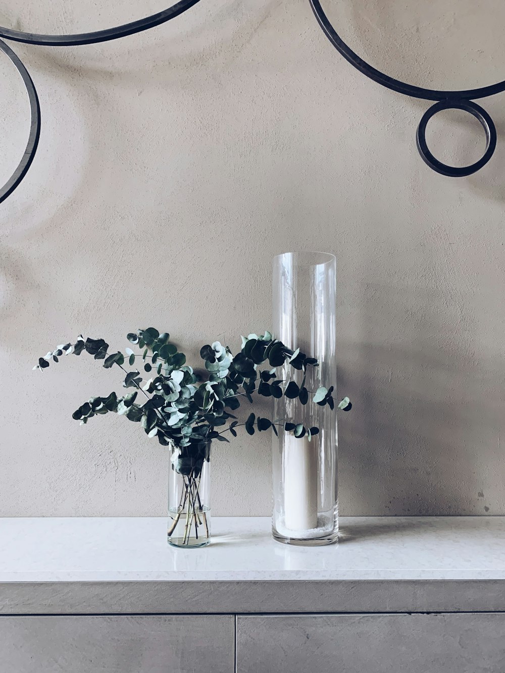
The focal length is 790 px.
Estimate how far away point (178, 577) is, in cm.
134.9
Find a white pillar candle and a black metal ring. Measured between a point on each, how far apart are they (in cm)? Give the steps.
White pillar candle: pixel (300, 483), depth ≈ 151.6 cm
Black metal ring: pixel (475, 113), depth ≈ 168.0 cm
Difference in the image plane ≈ 85.2 cm
Depth difference = 168.0 − 151.6 = 16.4 cm
Distance = √(difference in the image plane² + depth difference²) = √(85.2² + 16.4²) = 86.8 cm
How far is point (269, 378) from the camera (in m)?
1.54
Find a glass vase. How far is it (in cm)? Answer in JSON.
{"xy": [316, 452], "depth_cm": 152.6}
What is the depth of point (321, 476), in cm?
153.0
